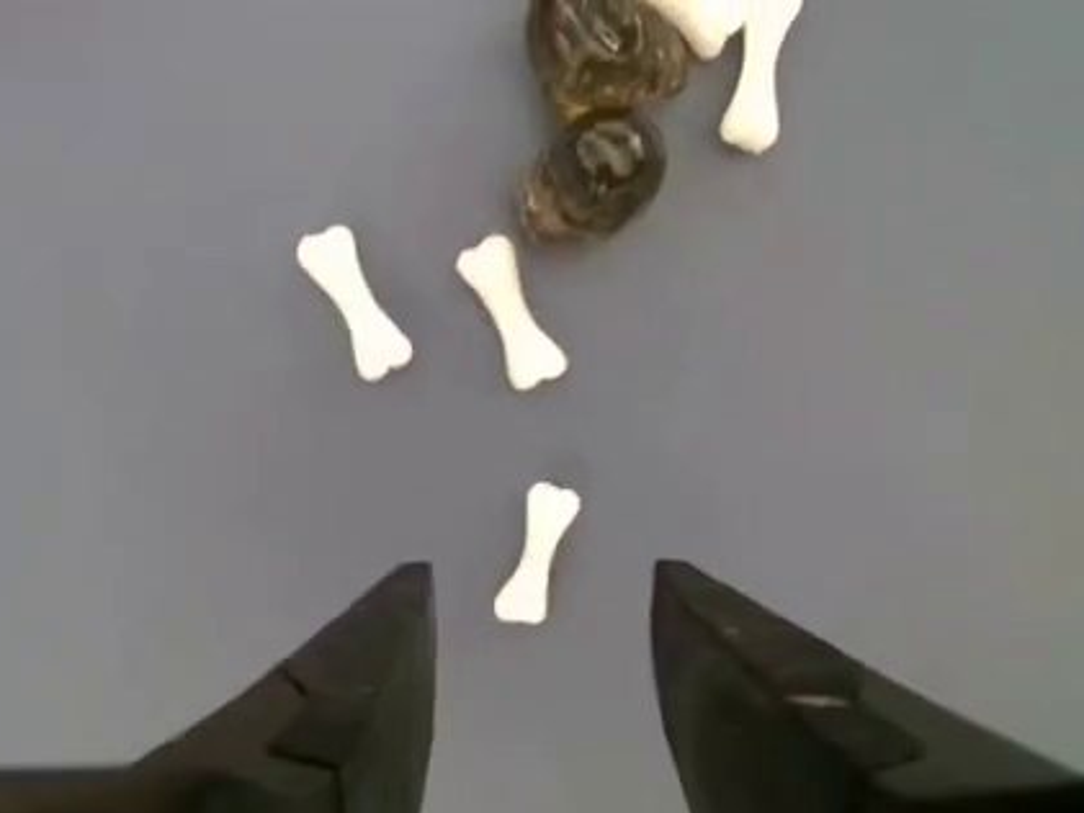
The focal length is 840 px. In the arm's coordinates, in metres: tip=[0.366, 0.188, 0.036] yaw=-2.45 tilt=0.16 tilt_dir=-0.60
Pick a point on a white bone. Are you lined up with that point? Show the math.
White bone: pixel (536, 551)
Where the gripper would land: (541, 529)
Error right in the picture ≈ -0.001 m
Error up in the picture ≈ -0.004 m
Picture right, in the arm's axes = (cos(yaw), sin(yaw)) = (cos(-2.45), sin(-2.45)) = (-0.770, -0.638)
Picture up, in the arm's axes = (-sin(yaw), cos(yaw)) = (0.638, -0.770)
Move = error right · picture right + error up · picture up = -0.001 · (-0.770, -0.638) + (-0.004) · (0.638, -0.770) = (-0.002, 0.004) m
Target = tip + move = (0.366, 0.188) + (-0.002, 0.004) = (0.364, 0.192) m
Length of the move = √((-0.002)² + 0.004²) = 0.004 m
Lined up (within 0.02 m)? 0.004 < 0.02, so yes
